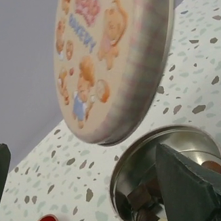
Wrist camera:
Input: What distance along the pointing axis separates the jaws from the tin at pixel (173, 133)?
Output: Roughly 11.6 cm
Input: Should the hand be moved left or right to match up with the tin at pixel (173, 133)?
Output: Right
